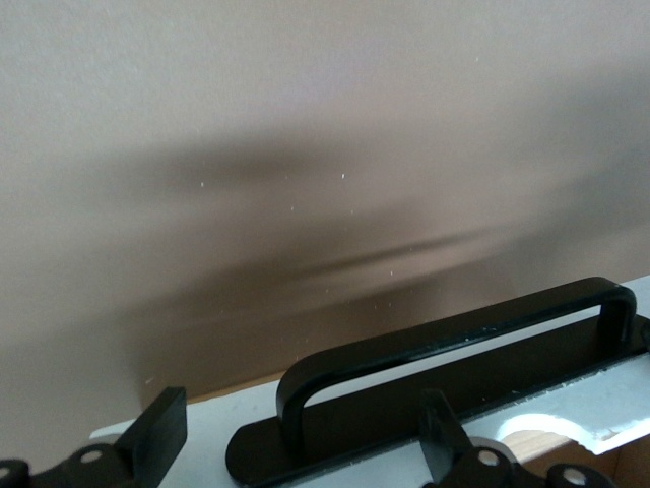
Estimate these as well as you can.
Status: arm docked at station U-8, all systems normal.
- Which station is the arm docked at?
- The arm is docked at station U-8.
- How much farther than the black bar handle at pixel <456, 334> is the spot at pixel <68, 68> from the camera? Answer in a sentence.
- Subtracting the depth of the black bar handle at pixel <456, 334> from that of the spot at pixel <68, 68> gives 31 millimeters.
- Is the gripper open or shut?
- Open
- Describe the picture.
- A black bar handle on a white panel sits between dark gripper fingers, with a plain, shadowed pale surface beyond it.
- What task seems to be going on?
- Reaching for a handle
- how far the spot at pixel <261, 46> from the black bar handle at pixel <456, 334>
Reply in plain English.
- Straight-line distance, the spot at pixel <261, 46> to the black bar handle at pixel <456, 334>: 193 millimeters.
